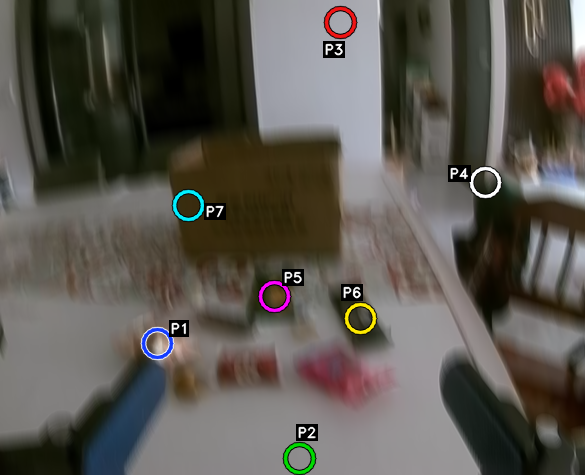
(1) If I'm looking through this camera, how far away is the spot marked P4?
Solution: Roughly 263.6 cm.
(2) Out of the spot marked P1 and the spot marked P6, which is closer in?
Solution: The spot marked P1.
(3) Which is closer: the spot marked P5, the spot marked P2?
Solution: The spot marked P2.
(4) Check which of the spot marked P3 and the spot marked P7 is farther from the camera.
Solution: The spot marked P3.
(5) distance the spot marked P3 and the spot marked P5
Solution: Roughly 146.4 cm.
